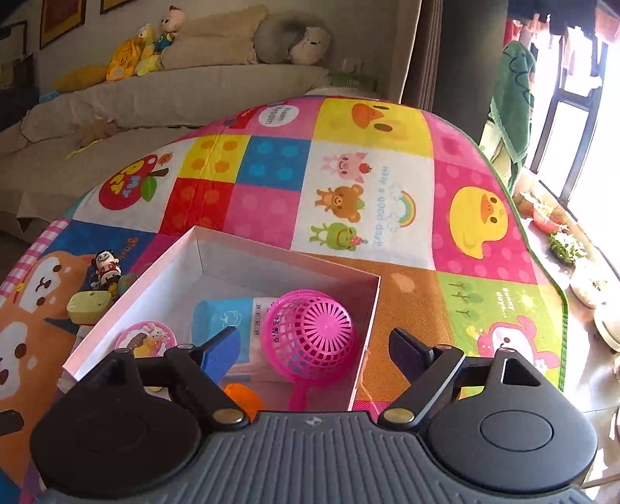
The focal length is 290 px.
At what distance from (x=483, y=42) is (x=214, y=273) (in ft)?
3.38

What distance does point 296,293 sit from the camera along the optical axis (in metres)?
0.23

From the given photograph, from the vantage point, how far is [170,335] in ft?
0.67

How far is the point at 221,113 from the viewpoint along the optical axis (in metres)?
1.01

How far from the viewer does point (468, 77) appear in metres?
0.70

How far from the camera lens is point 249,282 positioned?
287mm

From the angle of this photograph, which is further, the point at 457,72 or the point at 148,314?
the point at 457,72

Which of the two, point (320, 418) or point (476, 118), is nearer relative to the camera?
point (320, 418)

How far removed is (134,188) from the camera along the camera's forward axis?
15.39 inches

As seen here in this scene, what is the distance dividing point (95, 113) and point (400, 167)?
5.280ft

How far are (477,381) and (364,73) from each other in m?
1.27

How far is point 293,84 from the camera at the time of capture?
93.3 cm

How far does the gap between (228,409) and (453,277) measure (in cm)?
37.2

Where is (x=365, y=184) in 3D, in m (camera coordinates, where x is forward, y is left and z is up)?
(0.408, -0.077, 0.114)

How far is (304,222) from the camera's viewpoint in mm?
394

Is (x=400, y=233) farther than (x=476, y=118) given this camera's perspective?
No

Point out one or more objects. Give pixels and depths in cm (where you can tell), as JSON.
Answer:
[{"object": "blue packet", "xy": [221, 321]}, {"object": "round picture case", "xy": [145, 342], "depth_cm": 19.5}, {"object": "pink mesh basket", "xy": [310, 333]}, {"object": "yellow cheese-shaped toy", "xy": [88, 307], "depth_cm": 22.9}, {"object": "brown cardboard box", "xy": [217, 252], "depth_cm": 28.5}, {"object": "small figurine", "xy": [107, 266], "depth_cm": 27.8}]

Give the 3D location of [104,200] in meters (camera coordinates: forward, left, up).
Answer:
(0.383, 0.349, 0.103)
